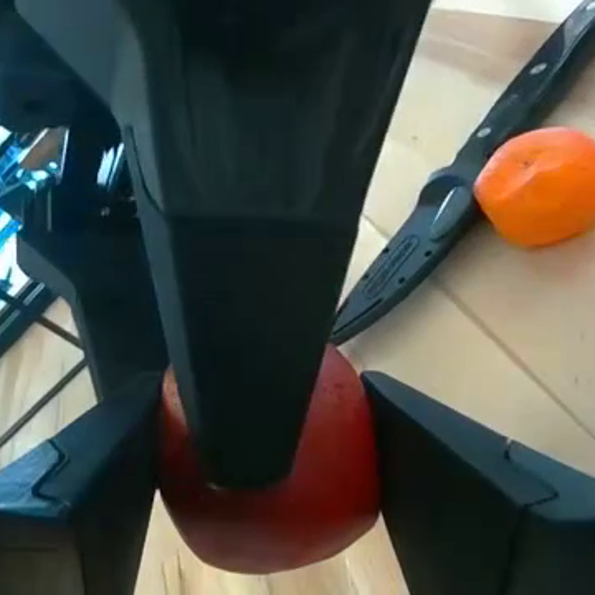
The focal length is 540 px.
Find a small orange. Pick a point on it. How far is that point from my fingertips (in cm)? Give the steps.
Where the fingertips would meet: pixel (269, 397), depth ≈ 11.0 cm
Small orange: pixel (541, 187), depth ≈ 18.2 cm
Forward = object depth - fingertip depth = 18.2 - 11.0 = 7.2 cm
Right of the fingertips ≈ 10.0 cm
Down from the fingertips ≈ -5.9 cm
Distance = √(forward² + right² + down²) = √(7.2² + 10.0² + (-5.9)²) = 13.7 cm
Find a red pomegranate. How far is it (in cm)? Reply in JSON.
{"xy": [258, 531], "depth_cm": 8.6}
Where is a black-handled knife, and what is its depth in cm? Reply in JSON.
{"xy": [445, 214], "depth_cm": 22.6}
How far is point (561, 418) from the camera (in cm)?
16.1
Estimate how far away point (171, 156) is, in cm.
6.4
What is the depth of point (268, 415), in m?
0.07
